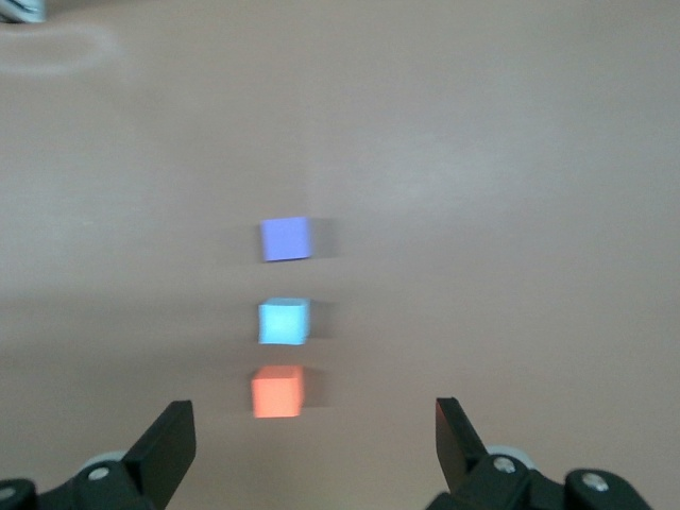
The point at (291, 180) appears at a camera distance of 65.2 cm.
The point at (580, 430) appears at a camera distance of 66.0 cm.
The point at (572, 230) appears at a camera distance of 63.4 cm.
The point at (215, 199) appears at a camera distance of 66.1 cm.
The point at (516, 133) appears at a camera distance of 62.6 cm.
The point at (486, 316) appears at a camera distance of 65.3 cm.
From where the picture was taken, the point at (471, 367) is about 66.1 cm away.
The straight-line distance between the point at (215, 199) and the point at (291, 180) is 12.8 cm.
